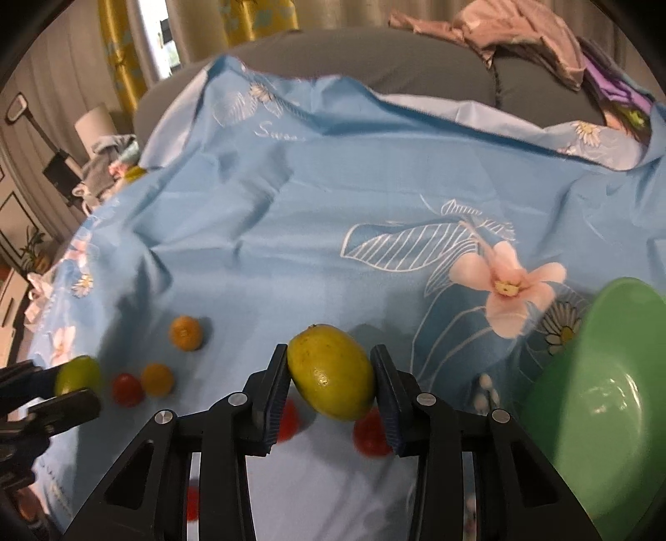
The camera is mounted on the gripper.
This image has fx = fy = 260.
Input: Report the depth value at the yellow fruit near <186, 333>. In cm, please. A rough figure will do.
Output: Approximately 16 centimeters.
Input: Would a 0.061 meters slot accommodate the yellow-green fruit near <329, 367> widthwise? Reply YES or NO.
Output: YES.
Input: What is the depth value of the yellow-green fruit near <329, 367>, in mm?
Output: Approximately 96 millimeters.
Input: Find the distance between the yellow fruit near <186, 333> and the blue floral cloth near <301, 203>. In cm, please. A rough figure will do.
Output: Approximately 16 centimeters.
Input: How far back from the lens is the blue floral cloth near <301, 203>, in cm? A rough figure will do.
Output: Approximately 24 centimeters.
